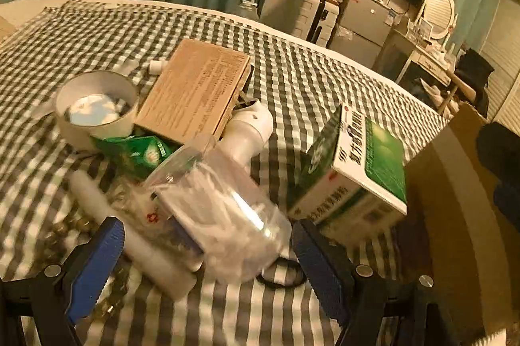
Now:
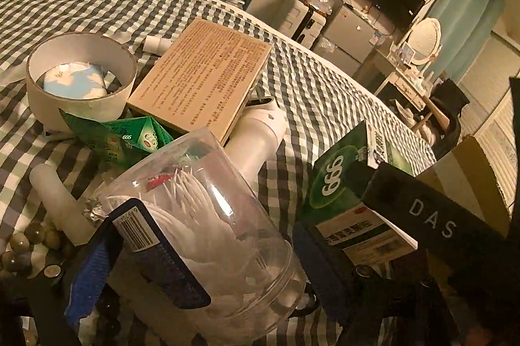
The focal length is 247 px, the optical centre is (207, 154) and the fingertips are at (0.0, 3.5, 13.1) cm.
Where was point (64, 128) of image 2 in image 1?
[90, 147]
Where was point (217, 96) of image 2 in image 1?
[202, 110]
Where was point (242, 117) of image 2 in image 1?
[229, 121]
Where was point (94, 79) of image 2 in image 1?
[109, 106]
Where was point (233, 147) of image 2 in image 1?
[221, 148]
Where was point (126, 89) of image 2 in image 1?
[133, 112]
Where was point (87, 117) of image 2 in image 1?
[106, 137]
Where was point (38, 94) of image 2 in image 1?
[66, 125]
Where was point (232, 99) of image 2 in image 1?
[214, 110]
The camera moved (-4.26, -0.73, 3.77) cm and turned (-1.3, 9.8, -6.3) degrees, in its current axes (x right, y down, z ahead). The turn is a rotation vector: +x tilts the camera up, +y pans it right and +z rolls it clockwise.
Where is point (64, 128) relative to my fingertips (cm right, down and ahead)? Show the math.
Same point in image 1: (90, 147)
Lens distortion: too large to triangulate
Estimated depth ~ 13.9 cm
Right of the camera ~ -9.2 cm
Down from the camera ~ -1.7 cm
From the fingertips = (right, down, depth) - fingertips = (-9.2, -1.7, 13.9) - (0.0, 3.5, 13.1) = (-9.2, -5.2, 0.8) cm
Would the fingertips close on that exact spot? no
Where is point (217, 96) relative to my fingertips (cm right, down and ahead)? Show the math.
Same point in image 1: (202, 110)
Lens distortion: small
Without the rotation = (202, 110) rotated by (1.3, -9.8, 6.3) degrees = (164, 101)
Parallax in x = 164 - 217 = -53 px
Pixels from centre = 164 - 207 = -43 px
Depth = (focal length * move right - pixels from centre * move ahead) / parallax = (247 * (-4.26) - (-43) * 3.77) / (-53) = (-1052.22 - (-162.11)) / (-53) = -890.11 / (-53) = 16.8 cm
Right of the camera ~ 0.7 cm
Down from the camera ~ -4.1 cm
From the fingertips = (right, down, depth) - fingertips = (0.7, -4.1, 16.8) - (0.0, 3.5, 13.1) = (0.7, -7.6, 3.7) cm
Would the fingertips close on that exact spot? no
